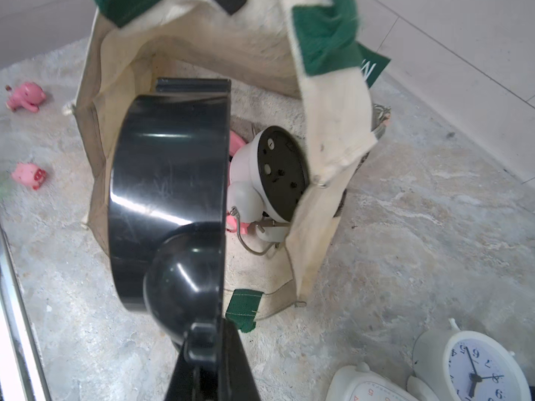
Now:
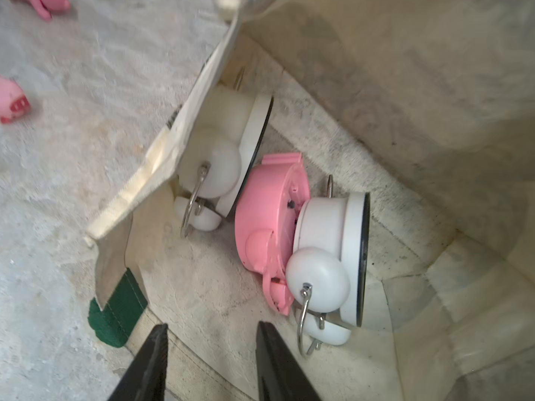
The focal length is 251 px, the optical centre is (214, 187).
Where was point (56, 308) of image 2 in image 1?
[98, 278]
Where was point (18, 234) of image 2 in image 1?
[65, 247]
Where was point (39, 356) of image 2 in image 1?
[97, 304]
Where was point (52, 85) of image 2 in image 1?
[54, 153]
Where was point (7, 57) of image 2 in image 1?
[24, 149]
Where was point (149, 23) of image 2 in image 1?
hidden
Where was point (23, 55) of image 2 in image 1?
[32, 142]
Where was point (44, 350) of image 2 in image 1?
[99, 301]
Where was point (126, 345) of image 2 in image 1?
hidden
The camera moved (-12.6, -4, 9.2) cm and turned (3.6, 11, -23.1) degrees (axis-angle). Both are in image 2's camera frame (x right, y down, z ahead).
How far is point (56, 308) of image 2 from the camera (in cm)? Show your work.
Same point in image 1: (98, 278)
Lens distortion: small, but non-square pixels can throw off triangulation
Depth ~ 20.5 cm
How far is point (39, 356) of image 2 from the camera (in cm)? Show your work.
Same point in image 1: (97, 304)
Lens distortion: small, but non-square pixels can throw off triangulation
Depth ~ 18.9 cm
